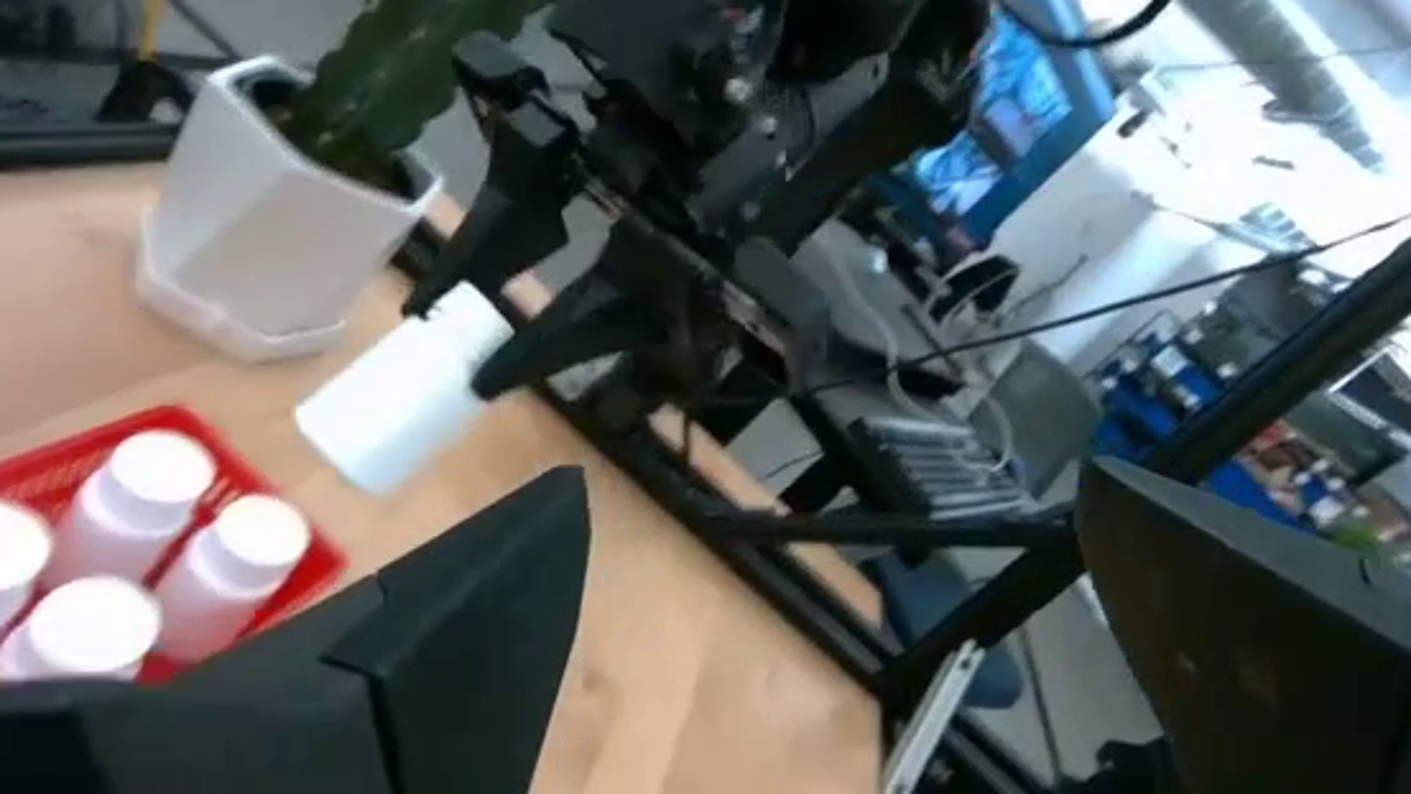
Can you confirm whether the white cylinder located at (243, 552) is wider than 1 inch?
yes
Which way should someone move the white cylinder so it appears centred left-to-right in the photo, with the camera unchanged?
right
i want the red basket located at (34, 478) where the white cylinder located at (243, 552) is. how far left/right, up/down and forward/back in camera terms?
right: 3.1 inches, then down: 1.2 inches, then forward: 0.3 inches
